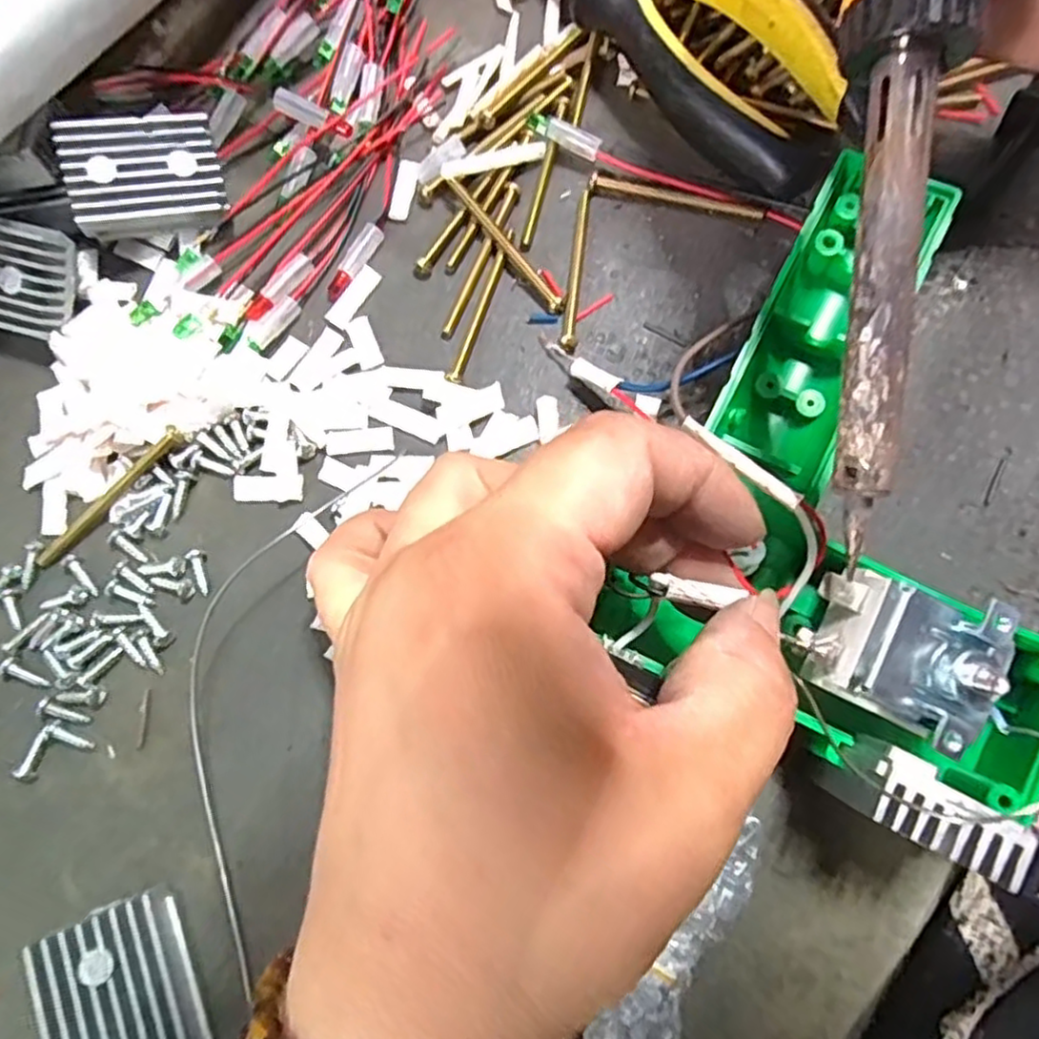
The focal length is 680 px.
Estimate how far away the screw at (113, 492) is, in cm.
20.3
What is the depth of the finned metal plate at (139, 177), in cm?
21.5
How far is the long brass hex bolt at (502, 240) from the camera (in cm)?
21.8
